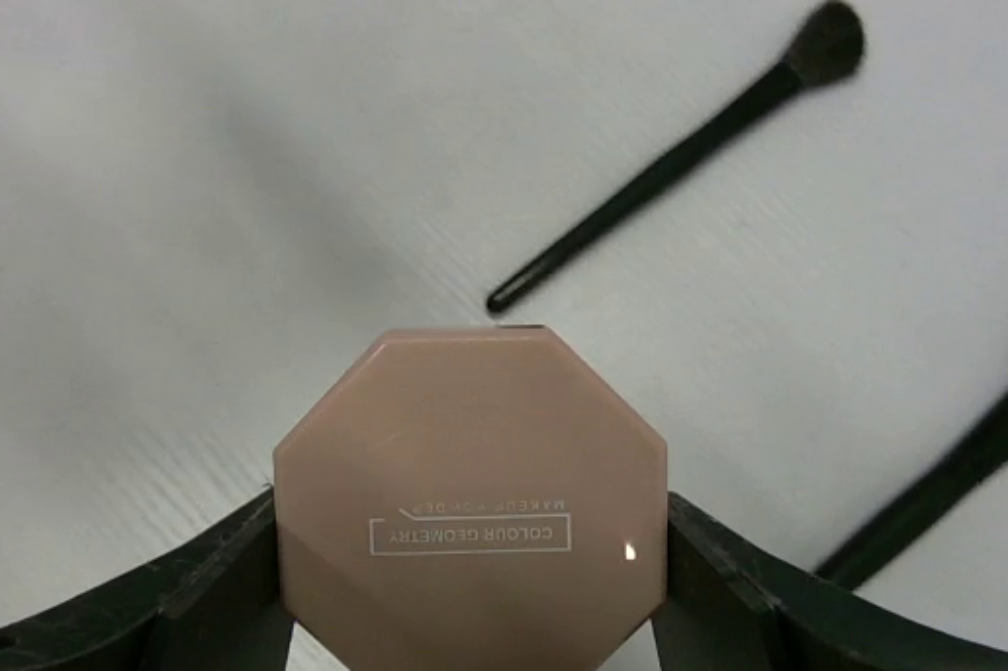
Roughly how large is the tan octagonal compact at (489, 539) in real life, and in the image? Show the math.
True size ≈ 6.1 cm
Edges: (335, 385), (606, 656)
Apparent size = √((606 − 335)² + (656 − 385)²) = 383 px
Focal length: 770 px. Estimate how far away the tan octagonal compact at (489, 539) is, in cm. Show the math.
Distance = focal length × true size / apparent size = 770 × 6.1 / 383 = 12.3 cm
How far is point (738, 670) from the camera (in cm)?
9.3
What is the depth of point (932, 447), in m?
0.26
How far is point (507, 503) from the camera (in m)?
0.12
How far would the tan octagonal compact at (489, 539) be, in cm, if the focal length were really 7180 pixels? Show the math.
Distance = focal length × true size / apparent size = 7180 × 6.1 / 383 = 114.4 cm
